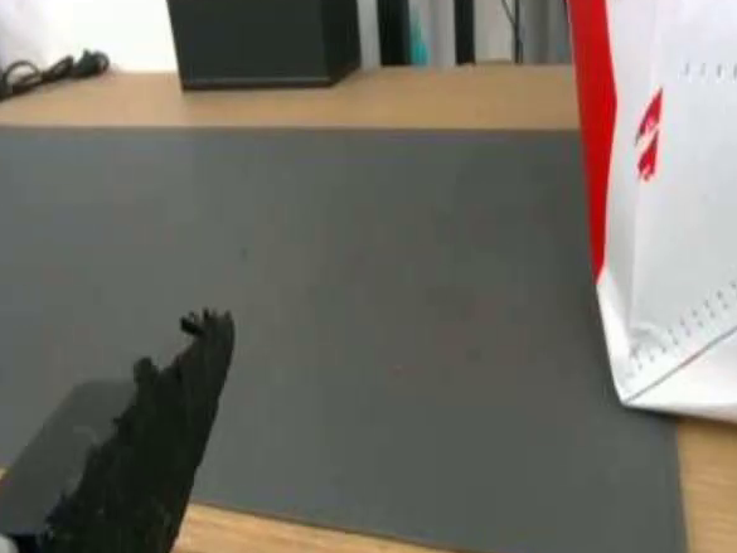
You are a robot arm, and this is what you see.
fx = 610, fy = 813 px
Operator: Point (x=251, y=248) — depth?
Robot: About 402 millimetres.
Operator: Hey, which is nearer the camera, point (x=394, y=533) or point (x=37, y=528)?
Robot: Point (x=37, y=528).
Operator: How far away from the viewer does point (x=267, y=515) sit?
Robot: About 223 millimetres.
